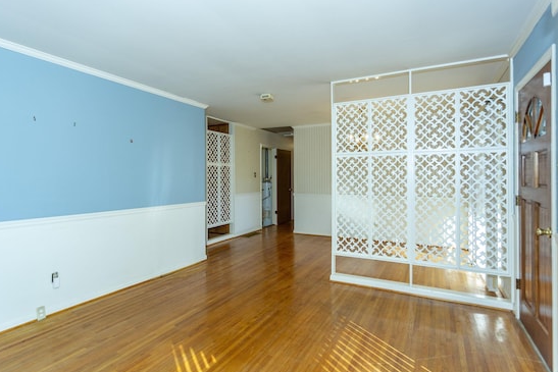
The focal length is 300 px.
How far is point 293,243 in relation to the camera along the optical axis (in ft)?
19.6

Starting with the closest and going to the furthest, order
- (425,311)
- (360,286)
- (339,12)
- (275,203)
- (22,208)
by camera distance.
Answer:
(339,12)
(22,208)
(425,311)
(360,286)
(275,203)

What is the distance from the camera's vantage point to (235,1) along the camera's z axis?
6.42 ft

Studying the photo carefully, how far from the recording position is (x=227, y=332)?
255 cm

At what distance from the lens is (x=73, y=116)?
296 cm

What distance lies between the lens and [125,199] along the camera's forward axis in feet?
11.6

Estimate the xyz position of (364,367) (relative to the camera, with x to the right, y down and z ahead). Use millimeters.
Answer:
(585, 1251, 2124)

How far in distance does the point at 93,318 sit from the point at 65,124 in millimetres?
1905

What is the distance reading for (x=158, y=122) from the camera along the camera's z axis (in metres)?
3.96

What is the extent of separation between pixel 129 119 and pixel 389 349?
357cm

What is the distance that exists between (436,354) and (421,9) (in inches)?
98.2

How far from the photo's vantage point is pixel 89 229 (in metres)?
3.12

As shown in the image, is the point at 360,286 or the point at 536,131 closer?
the point at 536,131

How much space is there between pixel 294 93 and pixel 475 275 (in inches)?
134

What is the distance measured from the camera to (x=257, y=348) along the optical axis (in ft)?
7.63

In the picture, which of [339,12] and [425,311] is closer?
[339,12]

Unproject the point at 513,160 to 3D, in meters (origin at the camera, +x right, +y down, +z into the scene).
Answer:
(2.25, -0.25, 3.01)

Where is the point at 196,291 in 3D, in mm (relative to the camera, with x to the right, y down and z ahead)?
(-962, 1223, 3438)

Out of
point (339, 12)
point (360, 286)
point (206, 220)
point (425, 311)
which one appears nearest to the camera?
point (339, 12)

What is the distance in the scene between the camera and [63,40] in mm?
2425

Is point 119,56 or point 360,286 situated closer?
point 119,56

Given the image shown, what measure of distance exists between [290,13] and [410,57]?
150 cm

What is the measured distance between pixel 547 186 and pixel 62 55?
4140 millimetres
